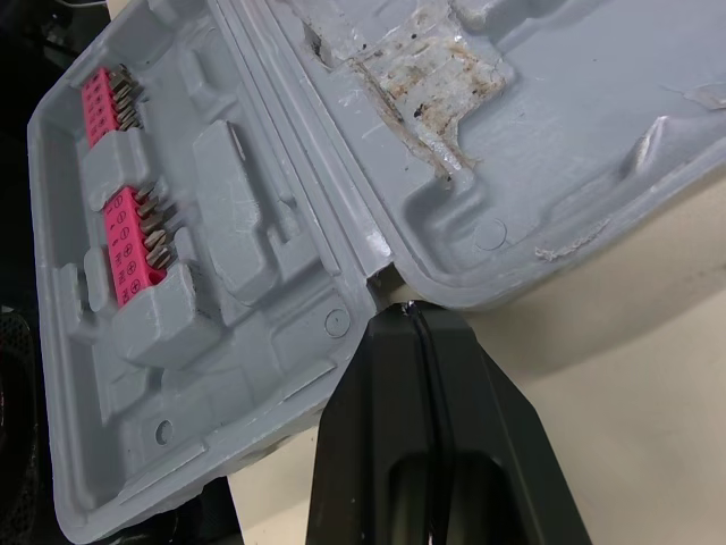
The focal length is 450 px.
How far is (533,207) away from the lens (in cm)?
10.5

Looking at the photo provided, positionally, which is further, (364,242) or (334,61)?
(334,61)

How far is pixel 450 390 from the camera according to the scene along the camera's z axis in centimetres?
6.5

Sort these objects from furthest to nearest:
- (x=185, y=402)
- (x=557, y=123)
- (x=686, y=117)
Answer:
(x=185, y=402)
(x=557, y=123)
(x=686, y=117)

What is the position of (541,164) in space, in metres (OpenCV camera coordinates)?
(0.042, -0.026, 0.107)

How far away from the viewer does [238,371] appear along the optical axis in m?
0.132

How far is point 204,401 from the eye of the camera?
0.444 feet

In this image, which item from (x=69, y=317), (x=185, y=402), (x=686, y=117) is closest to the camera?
(x=686, y=117)

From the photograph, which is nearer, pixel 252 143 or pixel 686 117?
pixel 686 117

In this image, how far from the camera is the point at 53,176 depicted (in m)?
0.197

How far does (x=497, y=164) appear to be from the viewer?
0.112 meters

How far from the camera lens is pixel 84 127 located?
219 mm

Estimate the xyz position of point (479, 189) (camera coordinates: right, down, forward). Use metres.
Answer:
(0.028, -0.021, 0.113)

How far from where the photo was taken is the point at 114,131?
178 mm

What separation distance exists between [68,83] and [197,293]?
0.140 meters

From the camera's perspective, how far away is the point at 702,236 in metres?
0.096

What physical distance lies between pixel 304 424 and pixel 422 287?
45 millimetres

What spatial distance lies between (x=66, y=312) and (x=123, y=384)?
0.037 m

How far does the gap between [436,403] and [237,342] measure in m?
0.086

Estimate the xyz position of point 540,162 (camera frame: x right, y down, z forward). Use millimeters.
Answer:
(42, -26, 107)

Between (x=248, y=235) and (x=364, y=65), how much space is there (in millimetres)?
65

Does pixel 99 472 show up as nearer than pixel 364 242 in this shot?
No

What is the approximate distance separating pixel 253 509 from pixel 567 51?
148 millimetres
